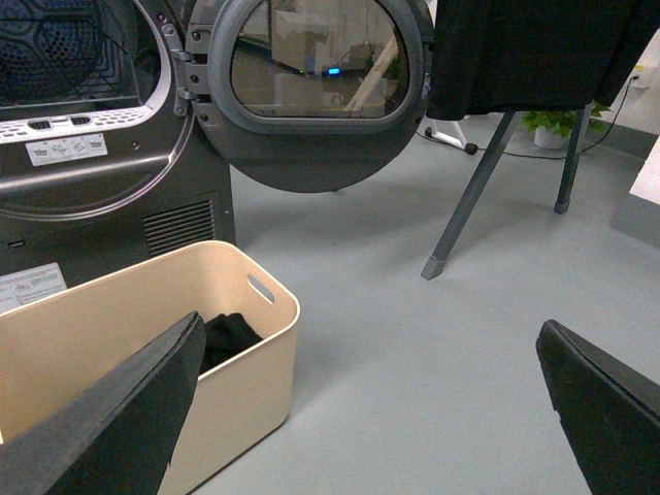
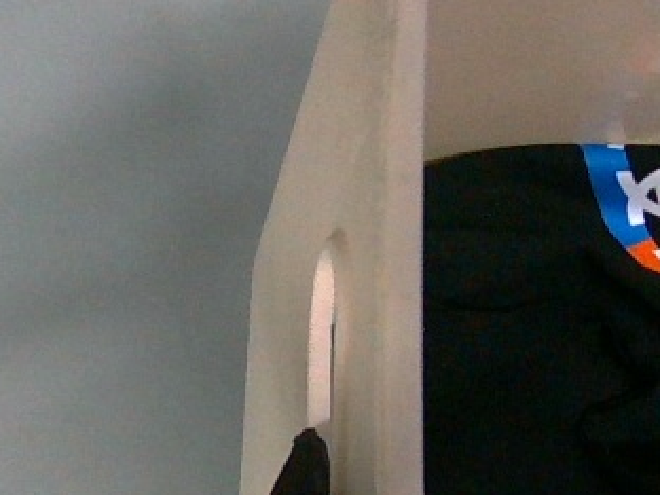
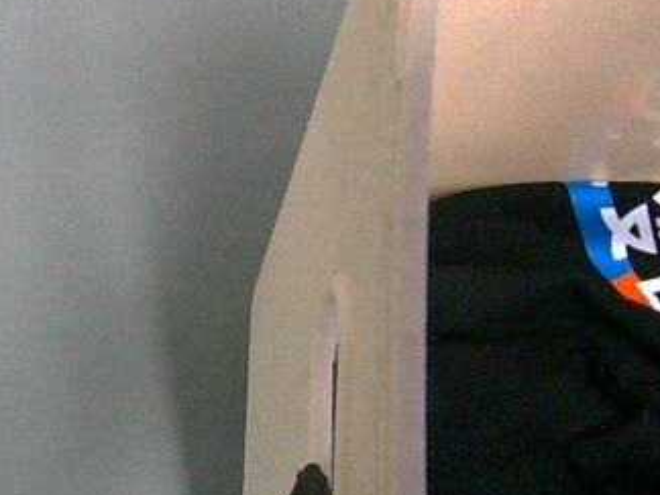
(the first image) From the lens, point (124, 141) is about 31 inches away.
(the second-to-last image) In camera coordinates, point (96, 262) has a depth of 13 inches.
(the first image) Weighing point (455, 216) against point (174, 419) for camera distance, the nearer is point (174, 419).
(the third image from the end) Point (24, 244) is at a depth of 30 inches.
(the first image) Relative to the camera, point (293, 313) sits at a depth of 23 inches.
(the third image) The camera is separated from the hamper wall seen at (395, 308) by 3 inches.
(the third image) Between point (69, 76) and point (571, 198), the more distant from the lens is point (69, 76).
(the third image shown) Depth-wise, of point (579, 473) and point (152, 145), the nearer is point (579, 473).
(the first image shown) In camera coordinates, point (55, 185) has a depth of 30 inches.
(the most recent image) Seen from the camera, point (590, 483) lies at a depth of 11 inches.
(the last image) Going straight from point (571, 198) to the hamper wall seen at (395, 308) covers 10 inches.
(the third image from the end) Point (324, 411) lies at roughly 28 inches from the camera.
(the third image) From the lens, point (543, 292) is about 11 inches away.
